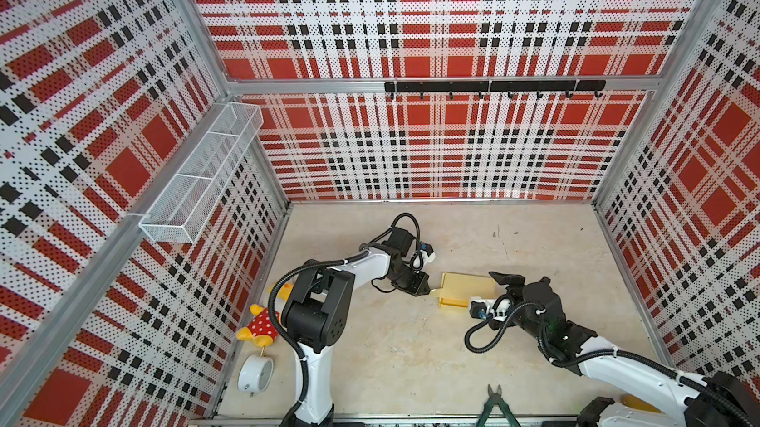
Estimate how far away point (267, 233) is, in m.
1.17
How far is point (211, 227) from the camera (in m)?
0.87
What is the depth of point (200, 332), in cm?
82.5
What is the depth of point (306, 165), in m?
1.15
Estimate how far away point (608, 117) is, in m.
1.01
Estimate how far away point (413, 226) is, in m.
0.93
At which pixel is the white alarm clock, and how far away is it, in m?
(256, 373), 0.778 m
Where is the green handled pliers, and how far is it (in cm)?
(494, 398), 80.3 cm
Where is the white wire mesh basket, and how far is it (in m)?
(206, 171), 0.781 m
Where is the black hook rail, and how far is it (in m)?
(392, 89), 0.898 m
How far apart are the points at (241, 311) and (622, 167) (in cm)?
130.7
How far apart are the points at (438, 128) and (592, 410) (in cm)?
84.5
